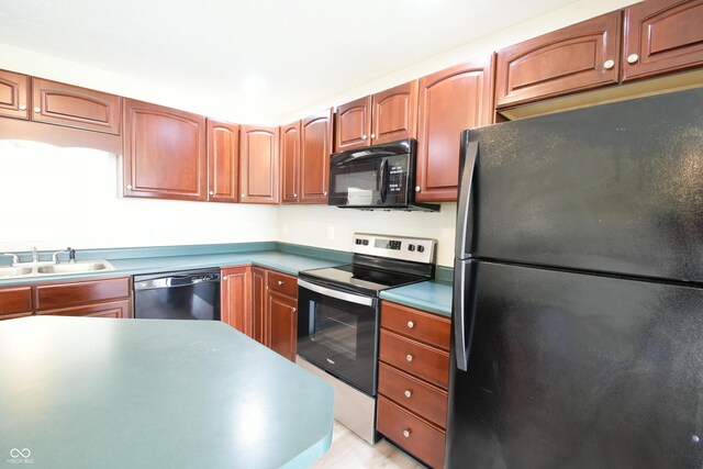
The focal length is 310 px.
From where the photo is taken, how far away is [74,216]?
2.43m

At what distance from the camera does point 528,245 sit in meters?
1.07

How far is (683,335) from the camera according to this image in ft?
2.73

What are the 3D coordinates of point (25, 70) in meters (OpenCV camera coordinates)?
(-2.26, -1.13, 2.18)

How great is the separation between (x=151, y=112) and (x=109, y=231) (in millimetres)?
1018

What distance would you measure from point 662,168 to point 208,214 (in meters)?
3.17

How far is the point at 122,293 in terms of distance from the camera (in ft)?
7.11

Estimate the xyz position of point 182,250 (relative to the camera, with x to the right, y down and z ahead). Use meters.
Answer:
(-1.56, 0.15, 2.92)

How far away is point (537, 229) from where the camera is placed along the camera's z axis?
41.3 inches

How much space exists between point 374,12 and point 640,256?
164cm

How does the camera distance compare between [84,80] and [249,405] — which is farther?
[84,80]

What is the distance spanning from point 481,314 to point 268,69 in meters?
2.26

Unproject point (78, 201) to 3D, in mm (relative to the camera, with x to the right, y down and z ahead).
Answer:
(-2116, -255, 2441)

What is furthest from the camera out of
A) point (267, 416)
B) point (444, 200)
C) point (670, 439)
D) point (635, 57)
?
point (444, 200)

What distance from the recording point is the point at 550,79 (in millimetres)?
1413

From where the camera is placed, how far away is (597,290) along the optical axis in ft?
3.09

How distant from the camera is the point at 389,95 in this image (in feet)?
6.75

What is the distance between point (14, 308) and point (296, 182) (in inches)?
78.3

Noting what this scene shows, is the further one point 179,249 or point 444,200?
point 179,249

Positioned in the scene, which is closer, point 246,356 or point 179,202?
point 246,356

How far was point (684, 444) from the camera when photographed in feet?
2.74

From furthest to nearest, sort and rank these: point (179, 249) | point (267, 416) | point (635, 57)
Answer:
1. point (179, 249)
2. point (635, 57)
3. point (267, 416)

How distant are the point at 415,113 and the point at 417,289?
106 cm
